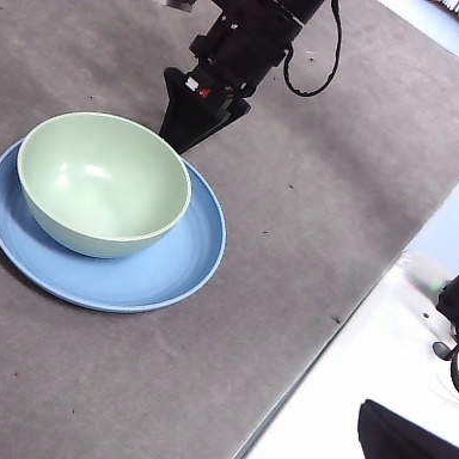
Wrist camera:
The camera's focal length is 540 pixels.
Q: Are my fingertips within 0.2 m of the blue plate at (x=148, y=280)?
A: No.
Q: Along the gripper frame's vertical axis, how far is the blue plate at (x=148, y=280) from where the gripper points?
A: Down: 0.080 m.
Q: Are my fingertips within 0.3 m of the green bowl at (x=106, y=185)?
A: No.
